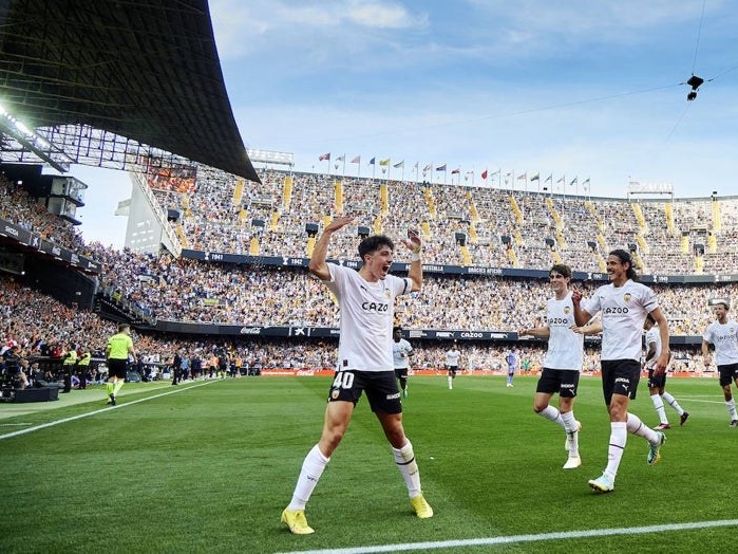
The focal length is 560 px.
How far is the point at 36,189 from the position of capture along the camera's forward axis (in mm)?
41136

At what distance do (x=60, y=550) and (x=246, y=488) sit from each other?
2.04 m

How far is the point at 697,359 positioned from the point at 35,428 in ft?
193

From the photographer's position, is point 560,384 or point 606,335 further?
point 560,384

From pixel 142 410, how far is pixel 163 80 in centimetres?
1516

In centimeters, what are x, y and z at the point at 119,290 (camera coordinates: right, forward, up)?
(-1911, 4266, -101)

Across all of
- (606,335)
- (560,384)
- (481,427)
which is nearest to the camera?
(606,335)

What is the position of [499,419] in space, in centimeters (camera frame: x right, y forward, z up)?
(283, 1216, -307)

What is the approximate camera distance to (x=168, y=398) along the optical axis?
18441mm

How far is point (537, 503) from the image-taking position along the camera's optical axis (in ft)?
16.3

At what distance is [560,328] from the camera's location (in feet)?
25.6

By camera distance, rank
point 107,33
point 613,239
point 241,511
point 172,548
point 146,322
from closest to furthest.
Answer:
point 172,548, point 241,511, point 107,33, point 146,322, point 613,239

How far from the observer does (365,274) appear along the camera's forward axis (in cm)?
491

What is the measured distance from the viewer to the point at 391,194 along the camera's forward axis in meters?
61.5

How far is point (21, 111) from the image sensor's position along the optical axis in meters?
26.6

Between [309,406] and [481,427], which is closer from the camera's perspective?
[481,427]

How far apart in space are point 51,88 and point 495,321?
135 ft

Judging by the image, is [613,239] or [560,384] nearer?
[560,384]

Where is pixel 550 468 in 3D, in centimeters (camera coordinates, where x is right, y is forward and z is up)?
(213, 661, -225)

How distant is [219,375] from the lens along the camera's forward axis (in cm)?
4123

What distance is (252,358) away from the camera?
48.1 meters

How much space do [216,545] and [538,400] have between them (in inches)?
197

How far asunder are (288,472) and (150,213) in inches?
2666
